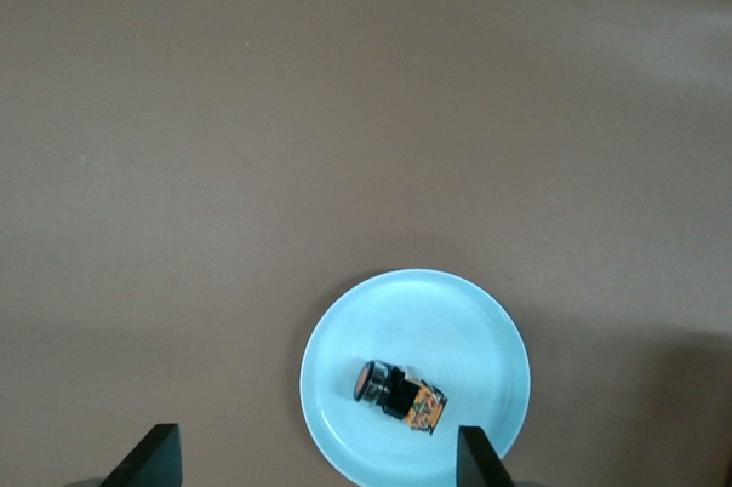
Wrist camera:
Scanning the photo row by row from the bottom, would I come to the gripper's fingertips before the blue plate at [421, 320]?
yes
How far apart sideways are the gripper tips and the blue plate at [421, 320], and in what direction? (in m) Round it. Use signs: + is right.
0.07
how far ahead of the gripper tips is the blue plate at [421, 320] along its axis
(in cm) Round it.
23
